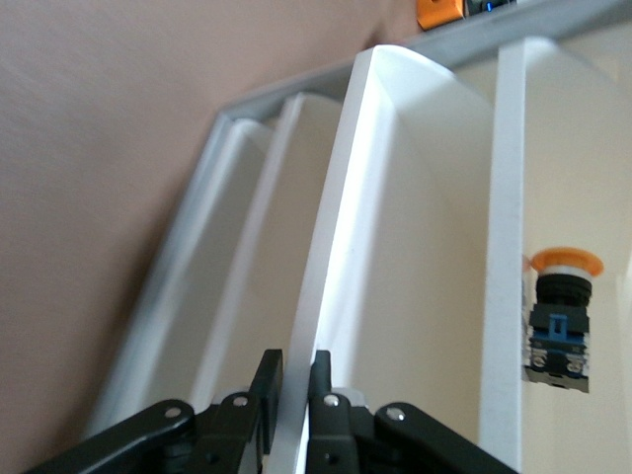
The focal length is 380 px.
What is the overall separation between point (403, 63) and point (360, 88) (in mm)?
32

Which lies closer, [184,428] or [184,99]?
[184,428]

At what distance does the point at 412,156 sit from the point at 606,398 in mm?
249

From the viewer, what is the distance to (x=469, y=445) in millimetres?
96

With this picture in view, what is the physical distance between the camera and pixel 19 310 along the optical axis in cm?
19.6

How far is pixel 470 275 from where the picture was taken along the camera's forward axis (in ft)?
0.962

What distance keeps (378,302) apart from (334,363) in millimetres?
50

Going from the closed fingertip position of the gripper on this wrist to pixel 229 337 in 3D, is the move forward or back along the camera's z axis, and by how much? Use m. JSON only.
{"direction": "forward", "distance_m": 0.039}

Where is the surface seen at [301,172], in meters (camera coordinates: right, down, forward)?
(-0.012, -0.045, 0.253)

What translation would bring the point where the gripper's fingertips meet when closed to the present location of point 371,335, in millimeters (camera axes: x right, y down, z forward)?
(39, -11, 43)

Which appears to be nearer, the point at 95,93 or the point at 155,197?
the point at 95,93

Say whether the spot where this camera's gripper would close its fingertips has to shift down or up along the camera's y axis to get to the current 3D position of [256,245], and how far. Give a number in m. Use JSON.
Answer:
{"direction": "up", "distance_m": 0.060}

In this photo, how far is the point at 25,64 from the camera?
0.664ft

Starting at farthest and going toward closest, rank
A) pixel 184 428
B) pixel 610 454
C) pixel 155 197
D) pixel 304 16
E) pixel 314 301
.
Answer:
pixel 304 16 > pixel 610 454 > pixel 155 197 > pixel 314 301 > pixel 184 428

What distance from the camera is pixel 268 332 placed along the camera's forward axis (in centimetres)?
21.5

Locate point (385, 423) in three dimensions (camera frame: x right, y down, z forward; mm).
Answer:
(19, 51, 106)

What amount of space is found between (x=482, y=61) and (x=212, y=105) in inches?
7.88

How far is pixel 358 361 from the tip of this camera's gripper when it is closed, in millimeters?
45

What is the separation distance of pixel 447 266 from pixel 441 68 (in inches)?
5.23

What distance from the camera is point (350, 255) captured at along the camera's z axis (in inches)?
7.43

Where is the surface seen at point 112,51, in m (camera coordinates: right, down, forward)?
(-0.131, -0.120, 0.240)

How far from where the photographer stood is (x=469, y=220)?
0.288 metres

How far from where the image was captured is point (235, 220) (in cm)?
27.5

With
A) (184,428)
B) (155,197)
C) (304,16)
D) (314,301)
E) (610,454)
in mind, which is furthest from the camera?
(304,16)

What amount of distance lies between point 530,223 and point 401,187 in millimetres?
128

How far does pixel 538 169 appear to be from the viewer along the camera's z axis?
255 millimetres

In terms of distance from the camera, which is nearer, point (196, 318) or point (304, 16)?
point (196, 318)
